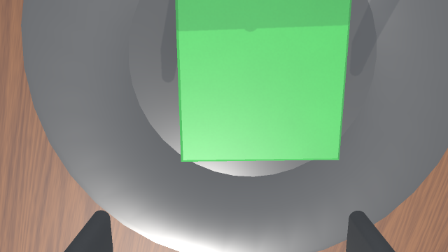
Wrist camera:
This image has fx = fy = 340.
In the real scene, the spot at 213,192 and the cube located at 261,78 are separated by 93 millimeters, point to point.
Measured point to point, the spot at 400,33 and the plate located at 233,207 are 129 millimeters apart.
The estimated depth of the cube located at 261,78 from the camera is 123 millimeters.
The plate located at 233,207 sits 195 millimeters from the camera.
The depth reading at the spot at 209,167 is 195 millimeters.
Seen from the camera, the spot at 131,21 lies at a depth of 176 millimeters.
